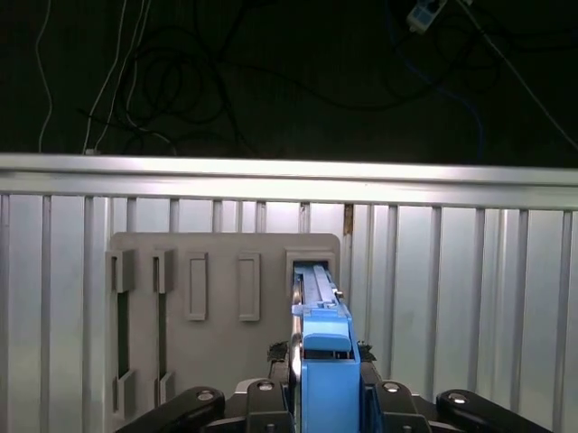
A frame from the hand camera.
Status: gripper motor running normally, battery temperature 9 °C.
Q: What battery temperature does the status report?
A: The reported battery temperature is 9 °C.
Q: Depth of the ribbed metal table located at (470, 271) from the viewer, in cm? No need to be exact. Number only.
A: 32
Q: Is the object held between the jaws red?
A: No, it's blue.
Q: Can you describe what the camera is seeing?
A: A gripper with black jaws is holding a blue object near a flat grey plate with slots and raised brackets. The plate rests on a ribbed, silvery surface. Beyond the surface's edge is a dark area with loose cables.
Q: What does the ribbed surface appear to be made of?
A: It appears to be made of metal.
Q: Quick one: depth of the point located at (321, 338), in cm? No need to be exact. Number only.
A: 13
